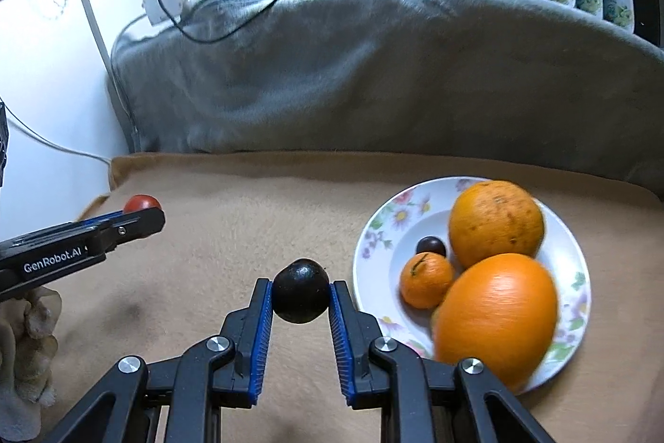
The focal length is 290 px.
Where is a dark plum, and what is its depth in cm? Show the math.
Location: (300, 297)
Edges: (300, 258), (300, 324)
Size in pixels = 324 − 258 = 66 px
Physical size ≈ 2.7 cm
Distance from the camera = focal length × physical size / size in pixels = 290 × 2.7 / 66 = 11.9 cm
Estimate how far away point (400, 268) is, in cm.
19.4
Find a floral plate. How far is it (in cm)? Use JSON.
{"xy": [383, 219], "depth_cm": 21.1}
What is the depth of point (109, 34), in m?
0.327
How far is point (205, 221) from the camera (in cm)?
29.7
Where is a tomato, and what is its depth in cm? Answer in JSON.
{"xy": [142, 202], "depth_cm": 18.9}
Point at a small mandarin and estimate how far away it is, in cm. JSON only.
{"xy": [426, 279], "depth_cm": 15.9}
